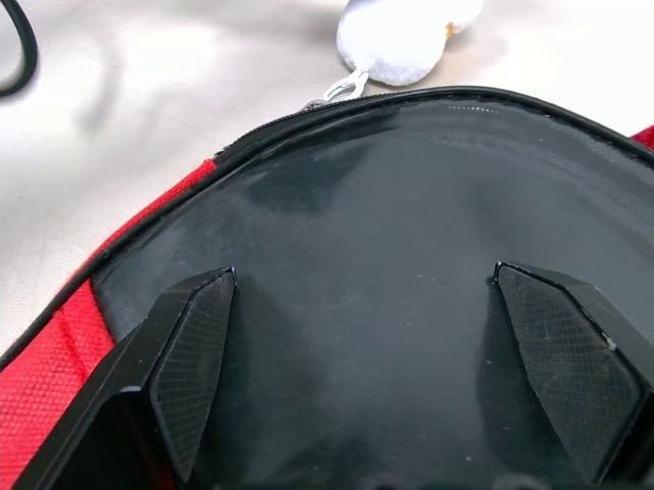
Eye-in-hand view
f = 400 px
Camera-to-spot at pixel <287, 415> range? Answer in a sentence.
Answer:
I'd estimate 8.9cm.
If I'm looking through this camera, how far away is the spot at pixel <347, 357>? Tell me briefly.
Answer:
Maybe 9.6cm.
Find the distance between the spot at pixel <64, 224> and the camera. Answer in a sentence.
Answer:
The camera is 13.5cm from the spot at pixel <64, 224>.
